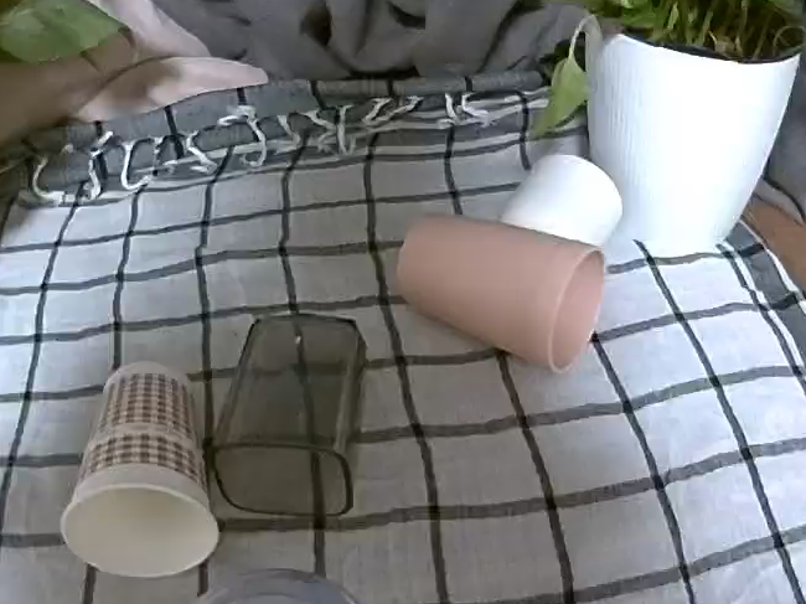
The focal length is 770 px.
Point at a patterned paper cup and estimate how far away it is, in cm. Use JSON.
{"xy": [143, 475], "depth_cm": 32.6}
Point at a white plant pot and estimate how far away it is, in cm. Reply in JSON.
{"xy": [695, 134], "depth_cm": 40.6}
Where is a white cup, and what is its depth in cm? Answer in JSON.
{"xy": [564, 196], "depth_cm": 44.1}
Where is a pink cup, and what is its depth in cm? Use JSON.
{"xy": [502, 289], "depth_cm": 39.8}
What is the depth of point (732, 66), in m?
0.360
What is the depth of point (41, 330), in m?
0.495
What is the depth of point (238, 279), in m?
0.505
